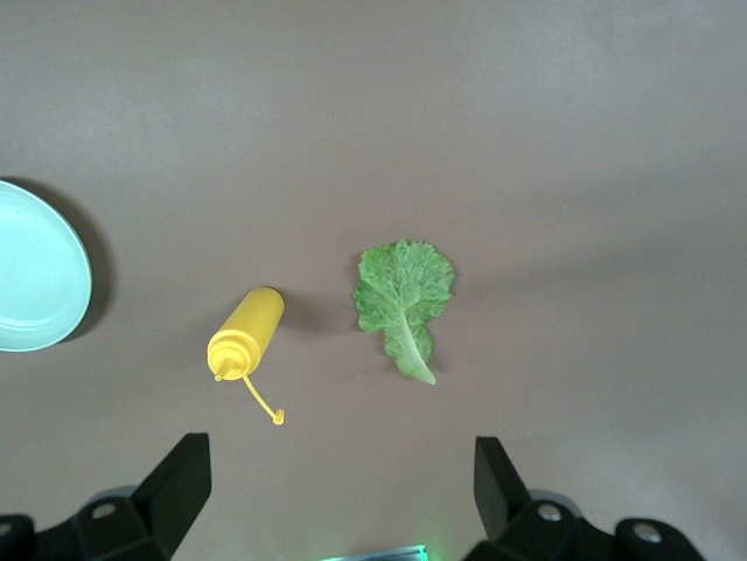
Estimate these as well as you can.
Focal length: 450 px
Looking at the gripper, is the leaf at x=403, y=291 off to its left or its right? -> Looks like right.
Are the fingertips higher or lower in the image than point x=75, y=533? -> In the image, the fingertips appear higher than point x=75, y=533.
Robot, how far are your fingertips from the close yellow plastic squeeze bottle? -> About 24.1 cm.
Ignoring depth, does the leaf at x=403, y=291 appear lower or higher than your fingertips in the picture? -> In the picture, the leaf at x=403, y=291 appears higher than the fingertips.
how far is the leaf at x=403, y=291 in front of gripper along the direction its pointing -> Something like 35.3 cm.
